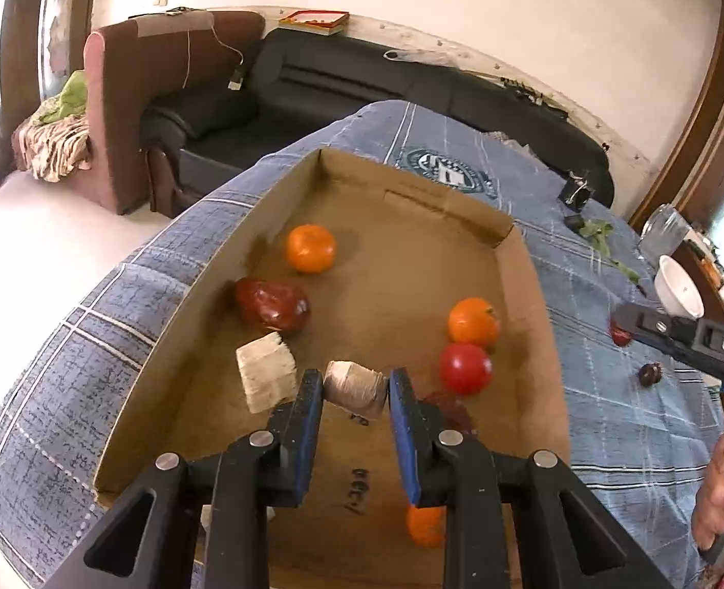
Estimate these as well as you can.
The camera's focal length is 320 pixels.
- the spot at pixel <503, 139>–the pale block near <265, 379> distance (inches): 44.9
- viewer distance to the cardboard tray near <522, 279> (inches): 9.3
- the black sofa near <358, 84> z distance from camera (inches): 45.4
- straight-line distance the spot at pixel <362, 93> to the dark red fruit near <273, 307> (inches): 52.5
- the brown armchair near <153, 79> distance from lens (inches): 32.8
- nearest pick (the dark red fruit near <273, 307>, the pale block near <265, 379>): pale block
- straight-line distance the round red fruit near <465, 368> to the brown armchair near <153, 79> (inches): 56.8
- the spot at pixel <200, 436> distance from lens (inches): 4.7
